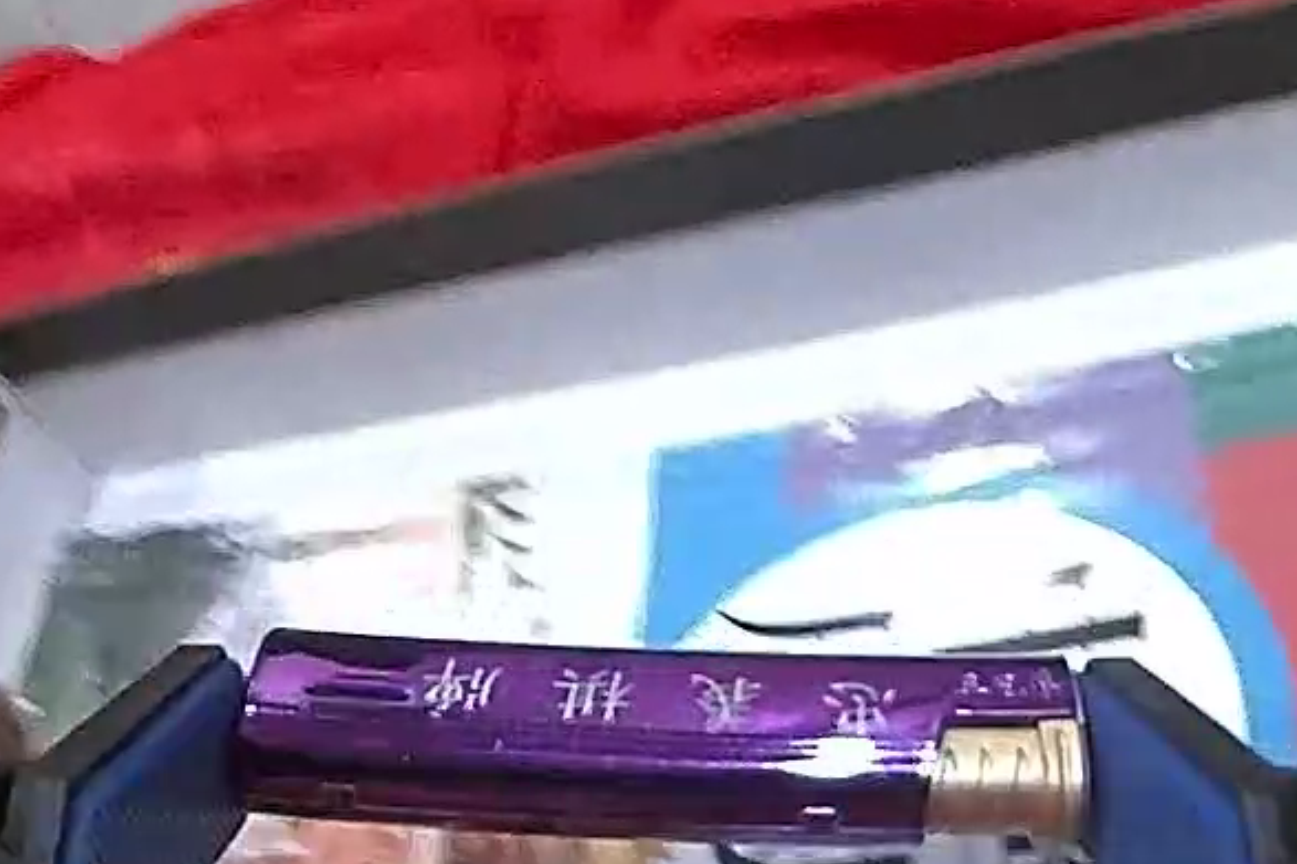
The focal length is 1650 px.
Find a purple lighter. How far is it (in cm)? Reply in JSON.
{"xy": [359, 728], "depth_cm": 13.5}
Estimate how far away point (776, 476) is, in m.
0.222
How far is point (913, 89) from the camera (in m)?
0.221
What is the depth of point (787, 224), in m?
0.232
